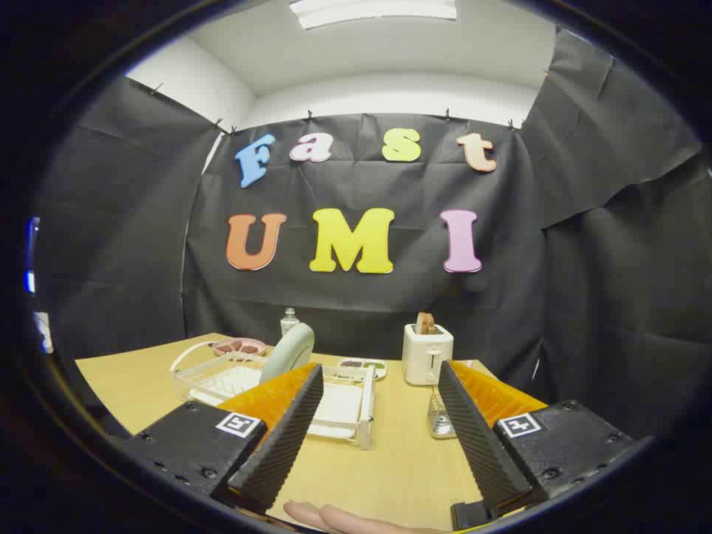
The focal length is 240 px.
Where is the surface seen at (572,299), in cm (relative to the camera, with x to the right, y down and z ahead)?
(79.7, 13.4, 60.5)

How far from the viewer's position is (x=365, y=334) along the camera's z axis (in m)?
0.93

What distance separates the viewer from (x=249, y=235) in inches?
41.32

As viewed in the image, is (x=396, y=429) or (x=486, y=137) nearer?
(x=396, y=429)

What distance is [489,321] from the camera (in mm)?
873

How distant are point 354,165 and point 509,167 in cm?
76.6

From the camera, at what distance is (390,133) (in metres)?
1.03

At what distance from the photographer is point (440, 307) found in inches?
35.84

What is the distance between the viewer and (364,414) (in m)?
0.32

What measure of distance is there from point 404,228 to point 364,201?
221 millimetres

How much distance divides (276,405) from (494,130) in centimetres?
149.5

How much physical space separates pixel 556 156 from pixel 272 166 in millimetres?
1365

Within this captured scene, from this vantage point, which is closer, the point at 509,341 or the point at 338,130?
the point at 509,341

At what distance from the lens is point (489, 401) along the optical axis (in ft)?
0.26

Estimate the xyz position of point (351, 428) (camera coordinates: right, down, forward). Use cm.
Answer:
(-1.7, 28.0, 28.3)

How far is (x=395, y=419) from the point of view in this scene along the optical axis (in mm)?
388

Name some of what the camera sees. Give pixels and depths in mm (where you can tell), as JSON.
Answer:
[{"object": "small see-through basket", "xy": [439, 423]}, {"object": "bottle", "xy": [288, 320], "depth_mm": 700}, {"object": "small flat plate", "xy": [361, 363]}, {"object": "white toaster", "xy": [427, 354], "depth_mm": 558}, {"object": "pale green plate", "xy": [289, 352]}, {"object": "white wire dish rack", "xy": [348, 404]}]

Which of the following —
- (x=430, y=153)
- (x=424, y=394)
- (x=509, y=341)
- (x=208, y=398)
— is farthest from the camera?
(x=430, y=153)
